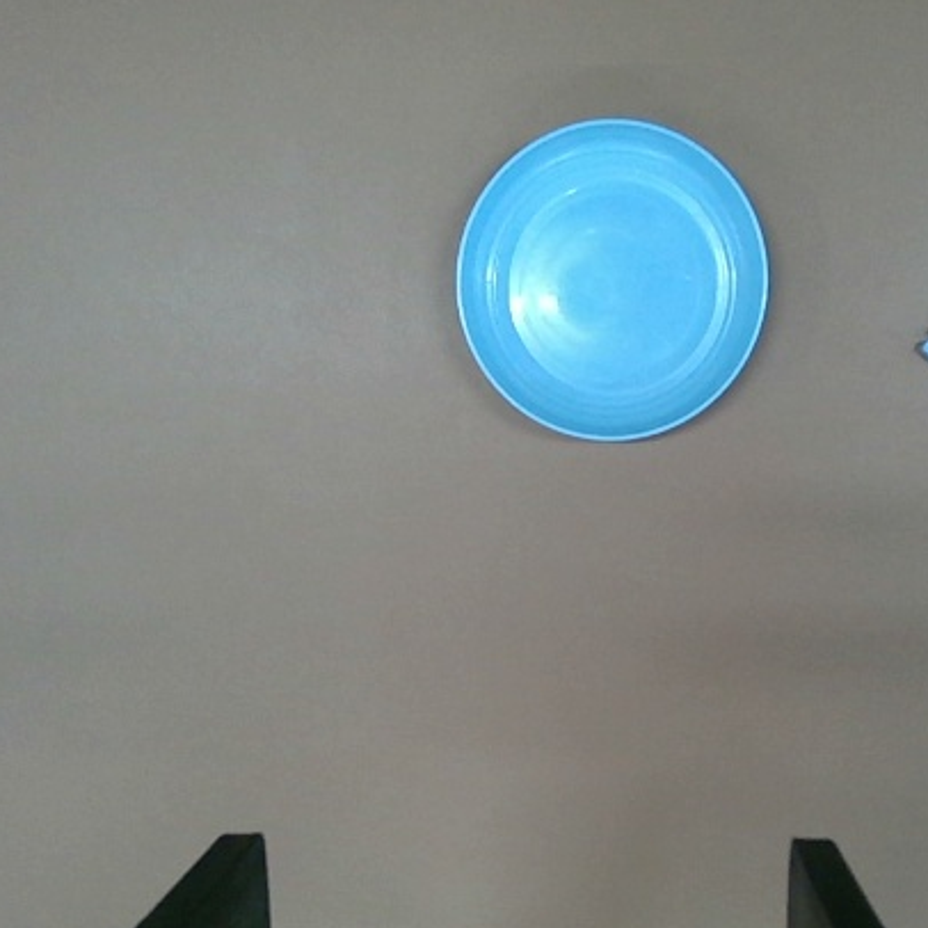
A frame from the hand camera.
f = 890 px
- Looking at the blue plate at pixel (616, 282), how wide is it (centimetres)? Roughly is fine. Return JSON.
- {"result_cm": 20}
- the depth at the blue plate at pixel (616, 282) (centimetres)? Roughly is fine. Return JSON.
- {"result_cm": 58}
